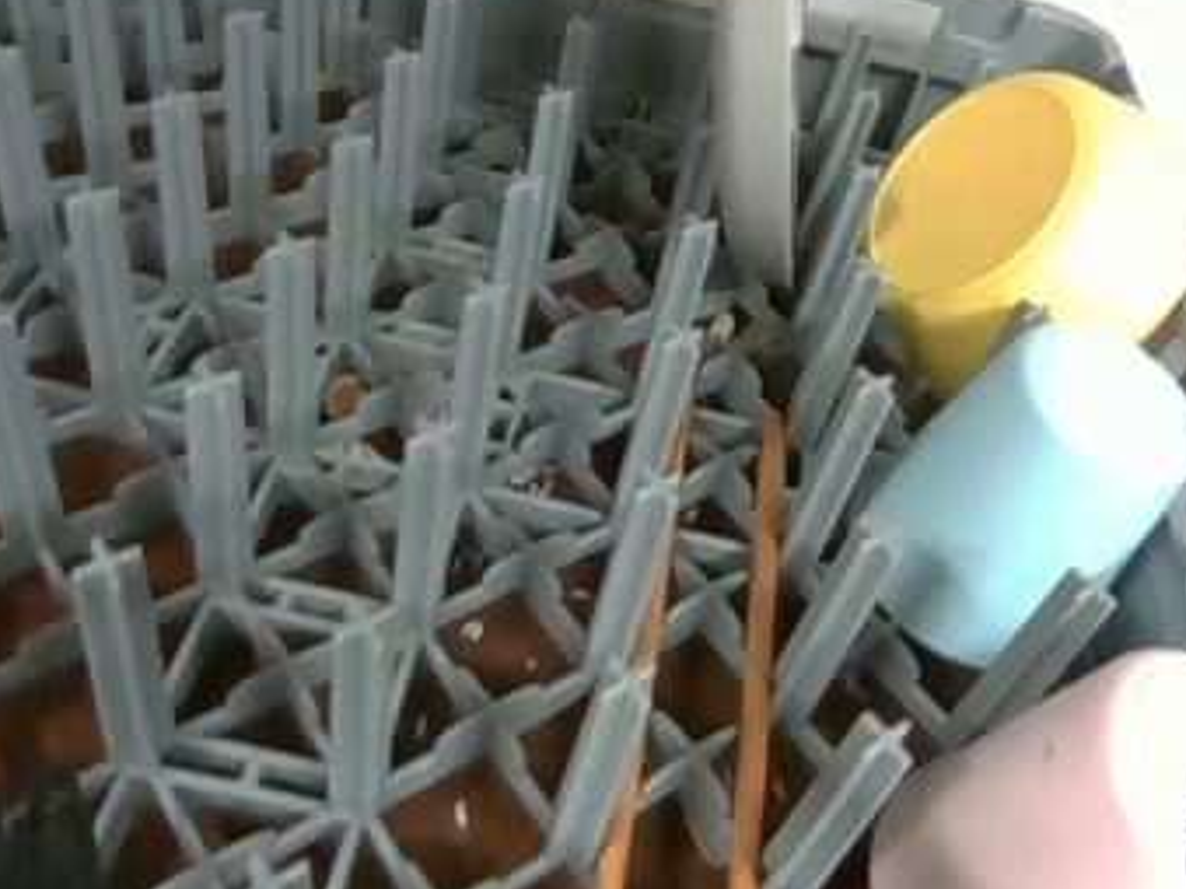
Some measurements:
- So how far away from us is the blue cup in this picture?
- roughly 0.292 meters
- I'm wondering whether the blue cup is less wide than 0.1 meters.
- yes
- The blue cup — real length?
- roughly 0.100 meters
